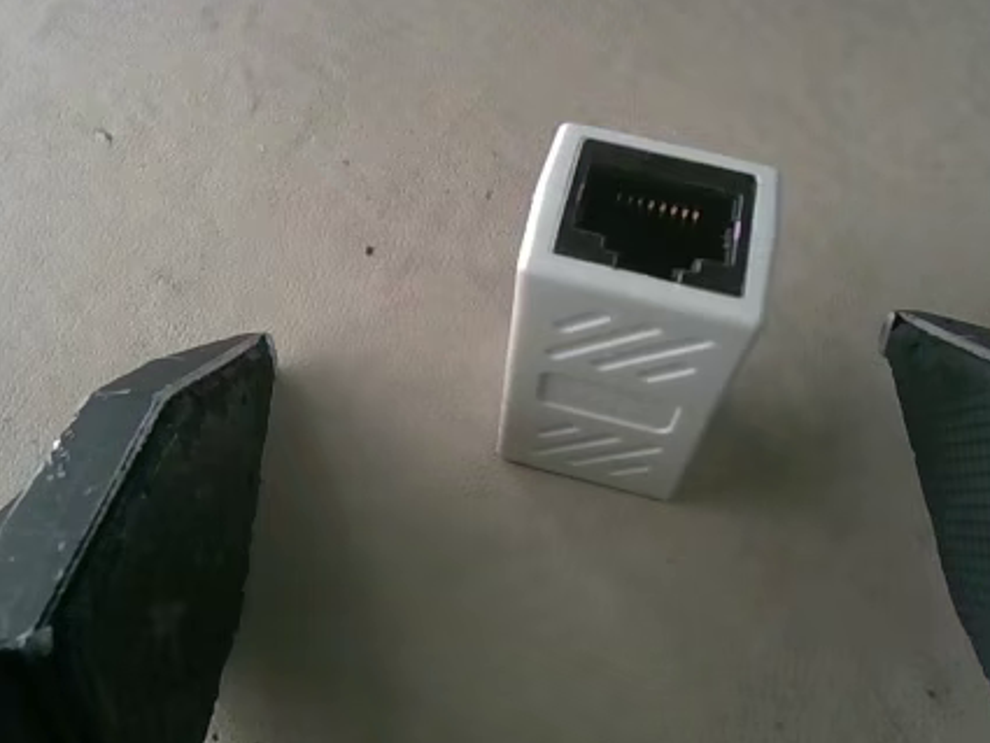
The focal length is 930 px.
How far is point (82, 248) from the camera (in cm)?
11.1
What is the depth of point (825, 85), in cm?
13.5
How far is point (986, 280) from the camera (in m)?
0.12
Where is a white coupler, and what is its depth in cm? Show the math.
Pixel: (641, 313)
Endpoints: (515, 286), (753, 342)
Apparent span = sqrt((753 - 515)^2 + (342 - 286)^2) = 244 px
Actual span ≈ 2.0 cm
Distance = focal length * actual span / apparent span = 930 * 2.0 / 244 = 7.6 cm
